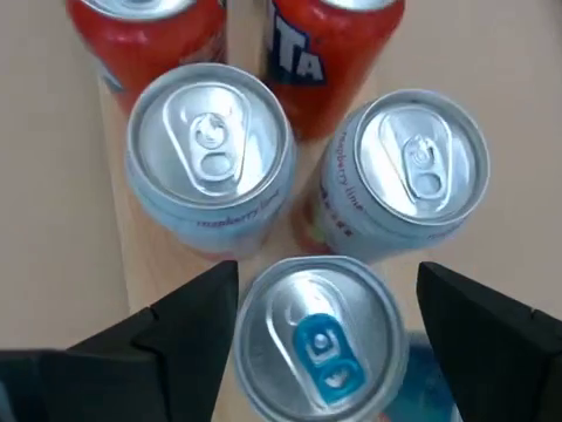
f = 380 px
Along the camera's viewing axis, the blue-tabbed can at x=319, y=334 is 3.9 inches out.
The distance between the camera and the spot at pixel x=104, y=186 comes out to 11.3 inches.
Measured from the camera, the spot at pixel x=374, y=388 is 3.7 inches away.
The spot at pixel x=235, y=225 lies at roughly 5.3 inches from the camera.
